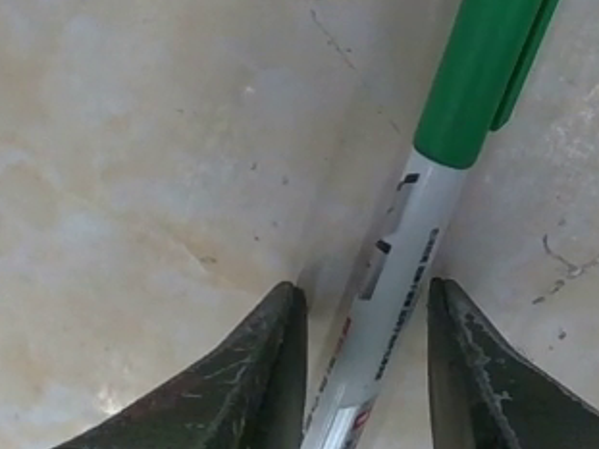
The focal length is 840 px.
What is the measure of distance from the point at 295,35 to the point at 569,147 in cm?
4.9

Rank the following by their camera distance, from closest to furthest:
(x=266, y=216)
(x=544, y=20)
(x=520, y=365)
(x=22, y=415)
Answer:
(x=520, y=365)
(x=544, y=20)
(x=266, y=216)
(x=22, y=415)

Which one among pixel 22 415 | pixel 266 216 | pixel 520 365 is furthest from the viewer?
pixel 22 415

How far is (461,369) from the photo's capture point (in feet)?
0.333

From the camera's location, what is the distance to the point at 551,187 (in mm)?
138

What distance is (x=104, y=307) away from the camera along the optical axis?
0.159 metres

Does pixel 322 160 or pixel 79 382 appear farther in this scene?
pixel 79 382

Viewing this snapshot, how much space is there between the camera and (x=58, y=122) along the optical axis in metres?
0.146

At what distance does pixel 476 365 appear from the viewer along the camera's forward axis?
101 millimetres

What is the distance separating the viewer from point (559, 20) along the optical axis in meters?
0.127

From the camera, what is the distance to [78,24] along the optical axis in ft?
0.453

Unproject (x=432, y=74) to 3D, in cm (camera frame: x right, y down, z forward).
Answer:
(2.2, -2.5, 13.4)

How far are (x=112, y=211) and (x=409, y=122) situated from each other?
5.5 cm

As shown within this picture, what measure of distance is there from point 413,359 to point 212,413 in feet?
0.238

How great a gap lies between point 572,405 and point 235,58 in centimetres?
7.8

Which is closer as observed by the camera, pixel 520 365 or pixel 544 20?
pixel 520 365

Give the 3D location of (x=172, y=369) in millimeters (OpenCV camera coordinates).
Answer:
(-23, 27, 162)

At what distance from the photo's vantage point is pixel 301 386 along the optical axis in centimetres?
13.3

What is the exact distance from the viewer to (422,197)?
0.451ft

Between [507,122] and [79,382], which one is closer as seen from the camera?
[507,122]

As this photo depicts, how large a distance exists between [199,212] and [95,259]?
0.86 inches

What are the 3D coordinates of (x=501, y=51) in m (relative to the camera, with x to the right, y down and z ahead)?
(0.031, -0.027, 0.125)

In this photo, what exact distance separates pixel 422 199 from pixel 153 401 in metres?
0.061
